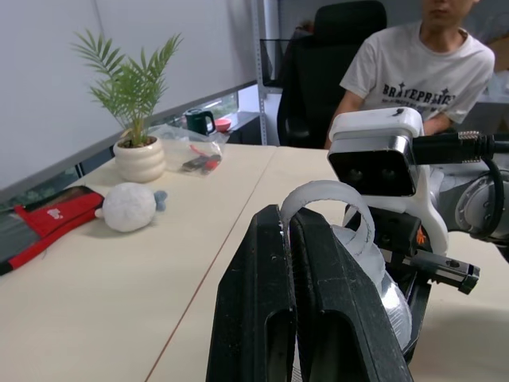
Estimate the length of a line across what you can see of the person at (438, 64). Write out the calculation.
True size ≈ 44.4 cm
Opposite edges: (359, 48), (492, 75)
Size in pixels = √((492 - 359)² + (75 - 48)²) = 136 px
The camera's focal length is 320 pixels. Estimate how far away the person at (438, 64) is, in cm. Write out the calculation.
Distance from the camera = focal length · true size / size in pixels = 320 · 44.4 / 136 = 104.5 cm
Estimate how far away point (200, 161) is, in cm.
68.2
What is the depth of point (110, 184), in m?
0.615
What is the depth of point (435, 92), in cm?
107.9
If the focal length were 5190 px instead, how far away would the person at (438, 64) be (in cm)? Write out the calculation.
Distance from the camera = focal length · true size / size in pixels = 5190 · 44.4 / 136 = 1694.4 cm
